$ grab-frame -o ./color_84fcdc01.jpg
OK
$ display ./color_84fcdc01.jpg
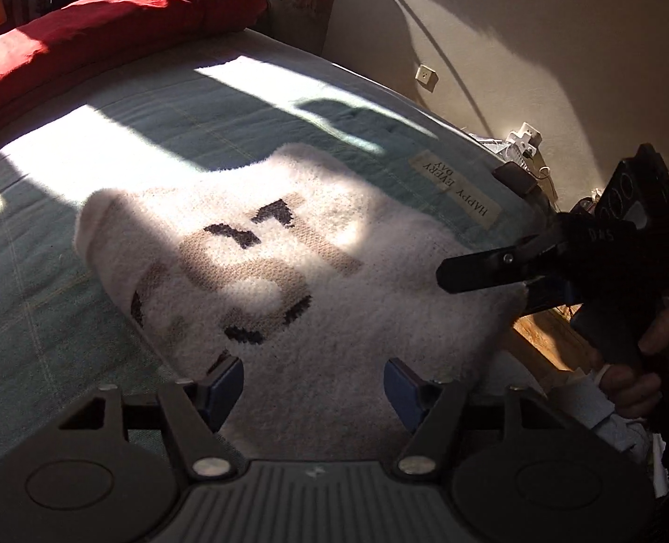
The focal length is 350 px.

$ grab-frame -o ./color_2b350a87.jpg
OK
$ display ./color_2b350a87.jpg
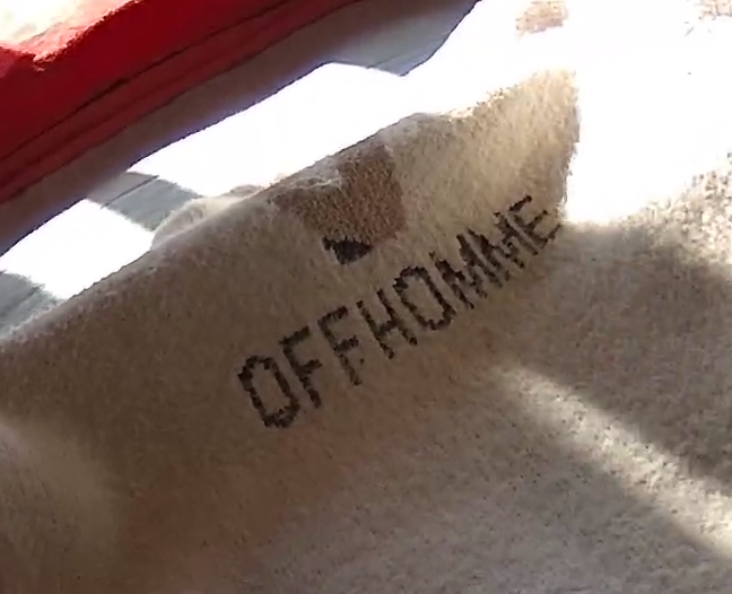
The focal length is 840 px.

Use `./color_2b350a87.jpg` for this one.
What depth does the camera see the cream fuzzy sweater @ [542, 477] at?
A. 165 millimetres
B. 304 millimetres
B

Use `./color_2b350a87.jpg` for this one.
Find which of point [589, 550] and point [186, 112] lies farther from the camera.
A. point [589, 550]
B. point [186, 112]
B

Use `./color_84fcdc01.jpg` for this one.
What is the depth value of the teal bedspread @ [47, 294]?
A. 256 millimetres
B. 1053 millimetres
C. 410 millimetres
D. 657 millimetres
A

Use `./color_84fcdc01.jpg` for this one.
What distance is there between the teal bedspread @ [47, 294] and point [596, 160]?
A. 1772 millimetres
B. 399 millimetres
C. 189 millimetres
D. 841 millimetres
A

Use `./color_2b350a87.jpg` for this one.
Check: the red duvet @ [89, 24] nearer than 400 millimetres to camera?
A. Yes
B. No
B

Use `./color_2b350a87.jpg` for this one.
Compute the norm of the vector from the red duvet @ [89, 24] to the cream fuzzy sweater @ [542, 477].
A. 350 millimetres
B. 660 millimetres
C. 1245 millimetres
B

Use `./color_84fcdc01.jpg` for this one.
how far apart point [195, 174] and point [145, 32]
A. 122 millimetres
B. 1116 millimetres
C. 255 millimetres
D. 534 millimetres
D

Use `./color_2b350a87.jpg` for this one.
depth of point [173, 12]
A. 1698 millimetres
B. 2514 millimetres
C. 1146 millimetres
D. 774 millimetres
D

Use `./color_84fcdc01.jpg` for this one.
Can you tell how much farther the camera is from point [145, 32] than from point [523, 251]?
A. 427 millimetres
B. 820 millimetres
A

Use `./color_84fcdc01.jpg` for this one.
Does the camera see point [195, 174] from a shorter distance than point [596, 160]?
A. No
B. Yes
B

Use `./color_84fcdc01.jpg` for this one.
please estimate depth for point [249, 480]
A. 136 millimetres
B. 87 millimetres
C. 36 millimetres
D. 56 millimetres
D

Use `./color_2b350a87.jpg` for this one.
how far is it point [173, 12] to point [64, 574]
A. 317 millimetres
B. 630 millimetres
B

